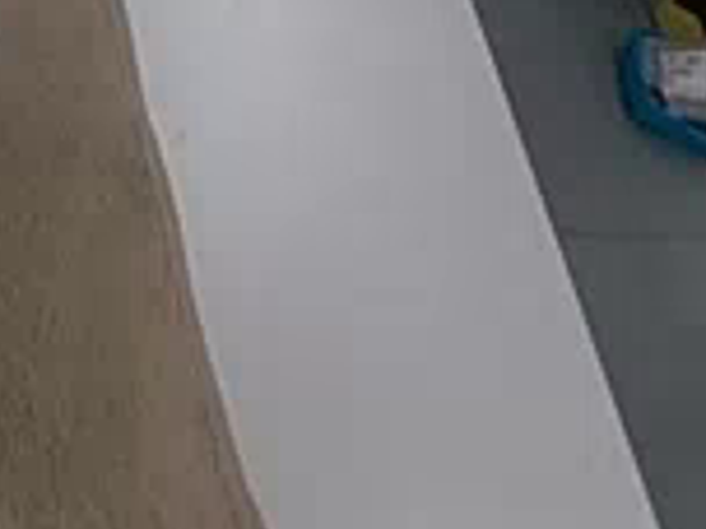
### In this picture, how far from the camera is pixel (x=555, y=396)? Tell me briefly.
The range from the camera to pixel (x=555, y=396) is 44.6 cm.

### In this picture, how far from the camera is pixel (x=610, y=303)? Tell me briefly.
The range from the camera to pixel (x=610, y=303) is 182.1 cm.

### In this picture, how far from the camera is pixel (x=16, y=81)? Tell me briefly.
The range from the camera to pixel (x=16, y=81) is 35.0 cm.

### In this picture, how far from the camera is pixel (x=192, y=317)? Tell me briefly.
The range from the camera to pixel (x=192, y=317) is 34.7 cm.

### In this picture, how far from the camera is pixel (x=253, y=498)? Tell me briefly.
The range from the camera to pixel (x=253, y=498) is 32.9 cm.

